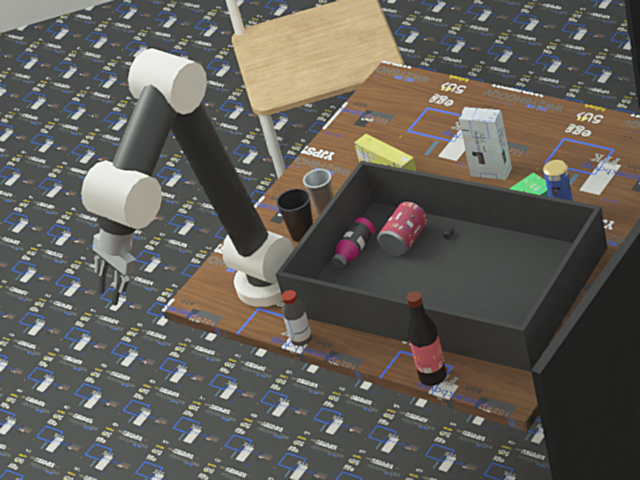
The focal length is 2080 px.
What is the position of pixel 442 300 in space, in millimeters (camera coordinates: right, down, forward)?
(267, 132, 4536)

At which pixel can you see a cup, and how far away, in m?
(296, 212), 4.714 m

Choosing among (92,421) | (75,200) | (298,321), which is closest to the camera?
(298,321)

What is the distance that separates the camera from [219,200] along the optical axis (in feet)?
14.56

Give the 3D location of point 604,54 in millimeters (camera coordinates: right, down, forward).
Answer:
(873, -569, 6378)

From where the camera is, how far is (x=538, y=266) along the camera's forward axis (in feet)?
14.95

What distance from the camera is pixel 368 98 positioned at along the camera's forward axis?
514.9 centimetres

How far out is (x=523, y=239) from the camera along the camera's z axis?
15.197 ft

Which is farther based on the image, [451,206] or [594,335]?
[451,206]

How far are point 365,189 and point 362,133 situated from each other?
288mm

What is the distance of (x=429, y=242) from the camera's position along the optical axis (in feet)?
15.39

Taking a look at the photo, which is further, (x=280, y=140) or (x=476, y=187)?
(x=280, y=140)

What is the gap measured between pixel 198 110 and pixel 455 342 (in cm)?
72.9

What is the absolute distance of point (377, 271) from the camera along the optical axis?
183.15 inches

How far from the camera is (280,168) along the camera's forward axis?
19.316ft

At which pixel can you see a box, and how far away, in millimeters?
(485, 143), 4751 millimeters

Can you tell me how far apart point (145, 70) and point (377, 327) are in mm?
769

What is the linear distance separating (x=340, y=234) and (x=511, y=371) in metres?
0.60

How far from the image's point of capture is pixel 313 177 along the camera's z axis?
481.7cm
